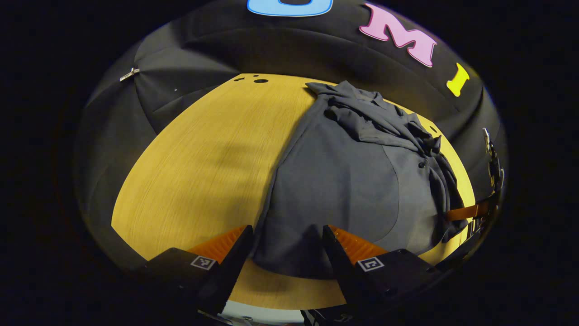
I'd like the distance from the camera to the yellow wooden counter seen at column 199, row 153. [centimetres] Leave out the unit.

19.3

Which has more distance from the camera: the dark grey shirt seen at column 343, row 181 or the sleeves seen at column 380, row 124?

sleeves

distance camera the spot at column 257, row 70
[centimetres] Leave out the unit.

48.8

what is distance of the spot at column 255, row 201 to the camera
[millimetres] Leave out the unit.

157

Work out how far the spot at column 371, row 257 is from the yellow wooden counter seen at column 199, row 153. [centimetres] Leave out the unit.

24.7

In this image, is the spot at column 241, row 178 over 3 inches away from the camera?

yes

